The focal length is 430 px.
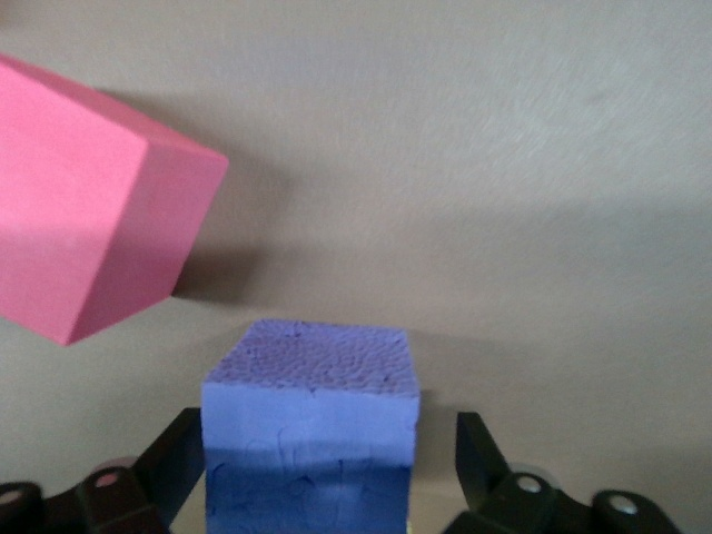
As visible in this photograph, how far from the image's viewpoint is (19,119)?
102 mm

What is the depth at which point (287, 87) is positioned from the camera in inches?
6.10

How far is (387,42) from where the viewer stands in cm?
15.2

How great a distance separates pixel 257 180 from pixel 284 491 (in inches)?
4.14

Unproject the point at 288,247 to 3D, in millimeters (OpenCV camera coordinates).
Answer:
(-27, -9, 165)

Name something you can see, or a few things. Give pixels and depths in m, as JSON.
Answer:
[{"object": "red block", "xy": [89, 221], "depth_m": 0.106}, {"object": "purple block", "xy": [312, 411], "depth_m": 0.112}]

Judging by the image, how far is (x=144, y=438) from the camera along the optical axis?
0.180m

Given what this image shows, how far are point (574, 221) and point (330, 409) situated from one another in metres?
0.114

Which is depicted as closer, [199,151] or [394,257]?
[199,151]

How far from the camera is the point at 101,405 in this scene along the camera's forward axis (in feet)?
0.583

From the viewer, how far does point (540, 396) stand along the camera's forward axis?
17.2cm

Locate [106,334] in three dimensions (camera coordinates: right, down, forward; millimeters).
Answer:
(-102, 25, 173)

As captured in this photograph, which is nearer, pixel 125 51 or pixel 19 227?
pixel 19 227

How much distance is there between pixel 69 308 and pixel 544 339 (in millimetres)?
159

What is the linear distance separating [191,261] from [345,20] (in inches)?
4.13

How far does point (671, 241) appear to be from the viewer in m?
0.161

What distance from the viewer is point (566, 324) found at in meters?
0.167

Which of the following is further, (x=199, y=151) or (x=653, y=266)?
(x=653, y=266)
